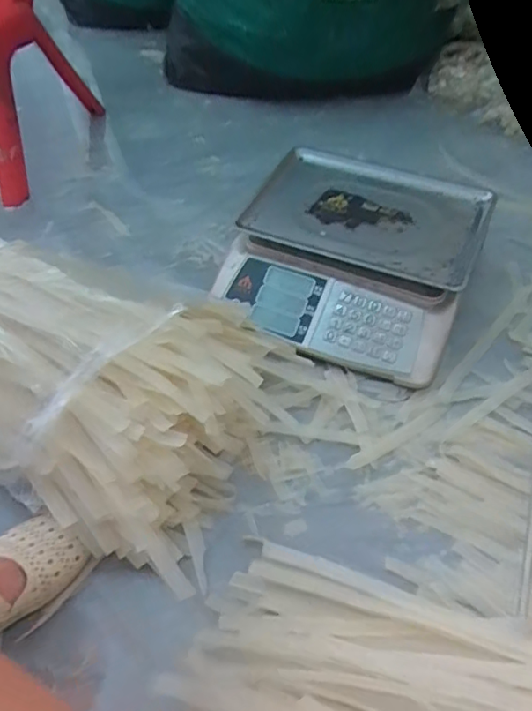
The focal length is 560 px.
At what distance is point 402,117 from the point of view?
3.979 feet

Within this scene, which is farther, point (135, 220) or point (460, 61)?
point (460, 61)

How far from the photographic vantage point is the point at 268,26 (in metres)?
1.132

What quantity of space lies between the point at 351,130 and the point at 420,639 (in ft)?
3.339

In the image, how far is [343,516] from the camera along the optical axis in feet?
2.141

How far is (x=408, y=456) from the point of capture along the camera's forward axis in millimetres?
694

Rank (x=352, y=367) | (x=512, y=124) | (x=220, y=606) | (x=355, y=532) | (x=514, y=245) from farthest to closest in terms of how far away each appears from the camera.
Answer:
(x=512, y=124), (x=514, y=245), (x=352, y=367), (x=355, y=532), (x=220, y=606)

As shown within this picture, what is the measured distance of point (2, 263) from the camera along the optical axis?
2.144 ft

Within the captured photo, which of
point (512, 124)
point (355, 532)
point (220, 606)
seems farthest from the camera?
point (512, 124)

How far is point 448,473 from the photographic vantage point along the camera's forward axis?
679 millimetres

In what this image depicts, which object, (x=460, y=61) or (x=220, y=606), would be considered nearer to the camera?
(x=220, y=606)

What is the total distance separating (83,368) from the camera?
22.45 inches

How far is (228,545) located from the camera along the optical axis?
0.623 meters

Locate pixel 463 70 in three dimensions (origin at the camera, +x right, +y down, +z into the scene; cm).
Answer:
(42.5, -61.3, 121.0)

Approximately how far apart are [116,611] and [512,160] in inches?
42.65

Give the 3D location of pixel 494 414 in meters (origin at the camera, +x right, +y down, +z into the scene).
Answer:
(0.294, 0.075, 0.723)

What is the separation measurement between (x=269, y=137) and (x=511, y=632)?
3.216 ft

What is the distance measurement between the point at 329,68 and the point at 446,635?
108.2 centimetres

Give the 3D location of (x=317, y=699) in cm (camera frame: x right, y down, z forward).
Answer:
(4.4, 29.4, 48.1)

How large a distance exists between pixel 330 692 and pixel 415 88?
1.172 metres

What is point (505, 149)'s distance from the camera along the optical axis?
115.1 centimetres

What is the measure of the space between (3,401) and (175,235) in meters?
0.498
